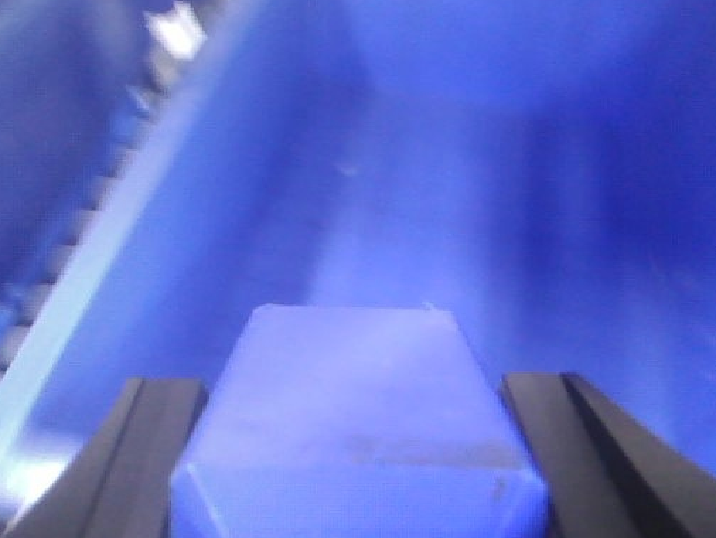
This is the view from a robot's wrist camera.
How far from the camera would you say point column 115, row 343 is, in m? Somewhere near 0.333 meters.
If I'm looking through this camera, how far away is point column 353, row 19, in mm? I'd estimate 590 millimeters.
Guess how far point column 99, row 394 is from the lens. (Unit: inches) Point column 99, row 394 sits about 12.9 inches away.
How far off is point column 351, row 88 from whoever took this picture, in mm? The camera is 636 millimeters from point column 351, row 88.
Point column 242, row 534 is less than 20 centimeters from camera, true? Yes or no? Yes.
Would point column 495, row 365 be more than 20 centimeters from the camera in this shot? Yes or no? Yes.
